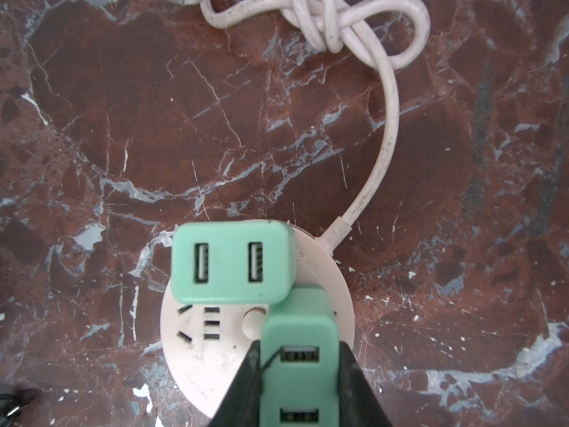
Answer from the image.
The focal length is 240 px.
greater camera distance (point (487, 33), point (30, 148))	Point (30, 148).
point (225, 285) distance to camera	0.080 metres.
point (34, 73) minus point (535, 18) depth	0.030 metres.
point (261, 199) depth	0.155 metres.
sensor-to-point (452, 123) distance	0.146 metres.
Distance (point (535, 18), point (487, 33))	0.030 metres.
